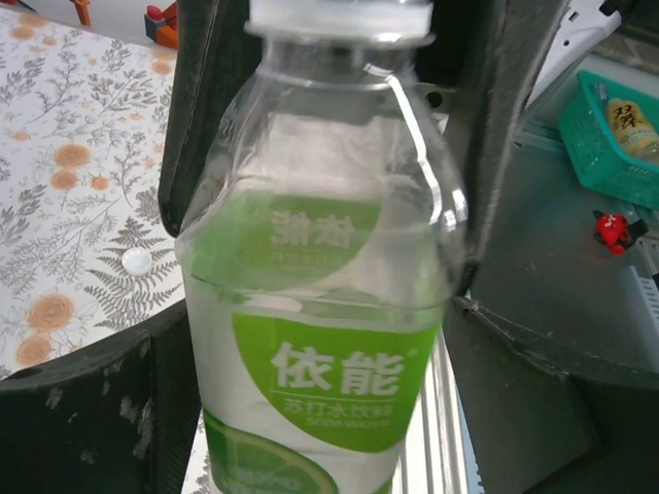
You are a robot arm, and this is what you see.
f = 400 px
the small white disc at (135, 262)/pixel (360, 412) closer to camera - pixel (360, 412)
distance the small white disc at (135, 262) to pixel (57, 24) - 456 mm
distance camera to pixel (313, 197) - 74 mm
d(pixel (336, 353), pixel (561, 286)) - 670 mm
